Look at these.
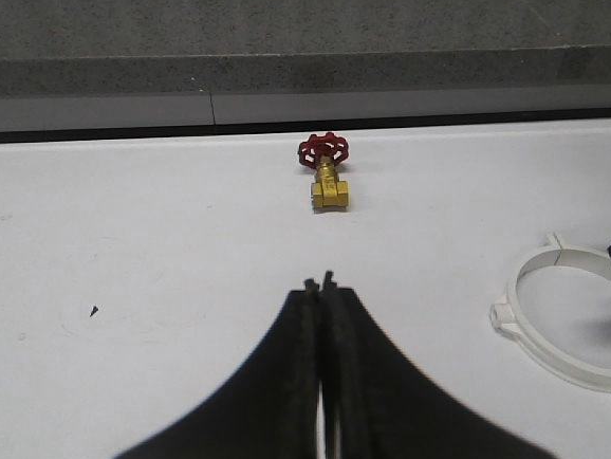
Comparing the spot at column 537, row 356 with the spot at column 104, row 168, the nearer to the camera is the spot at column 537, row 356.
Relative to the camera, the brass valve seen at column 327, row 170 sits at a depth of 49.7 cm.
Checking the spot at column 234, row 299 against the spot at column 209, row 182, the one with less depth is the spot at column 234, row 299.
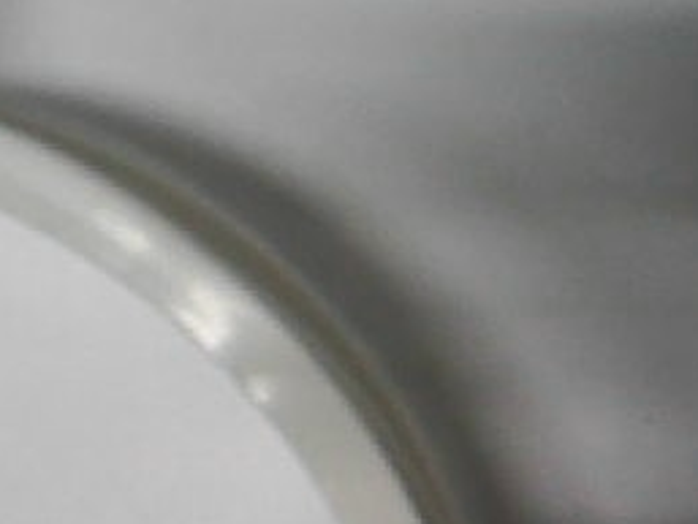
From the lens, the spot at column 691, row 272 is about 12.0 cm away.
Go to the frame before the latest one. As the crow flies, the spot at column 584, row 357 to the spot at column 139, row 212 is 39.4 cm.
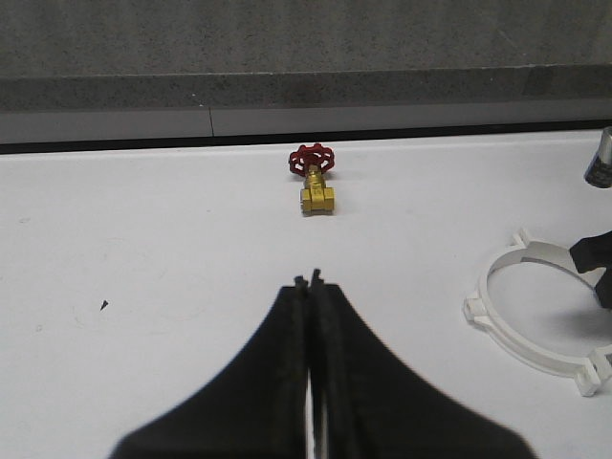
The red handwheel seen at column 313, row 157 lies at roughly 51.2 cm from the camera.
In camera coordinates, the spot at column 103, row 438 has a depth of 32.4 cm.
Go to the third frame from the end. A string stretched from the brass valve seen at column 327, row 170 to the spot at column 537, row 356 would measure 24.0 cm.
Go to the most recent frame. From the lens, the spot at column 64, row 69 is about 51.7 cm away.
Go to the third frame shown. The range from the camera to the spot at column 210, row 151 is 57.8 cm.
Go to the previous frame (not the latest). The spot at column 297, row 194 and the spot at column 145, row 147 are 1.4 cm apart.
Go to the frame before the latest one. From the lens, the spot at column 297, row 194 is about 12.5 cm away.
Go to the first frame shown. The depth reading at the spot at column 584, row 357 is 38.2 cm.
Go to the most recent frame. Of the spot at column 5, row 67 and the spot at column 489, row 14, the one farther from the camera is the spot at column 489, row 14.
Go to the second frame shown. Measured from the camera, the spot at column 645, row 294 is 12.1 cm away.
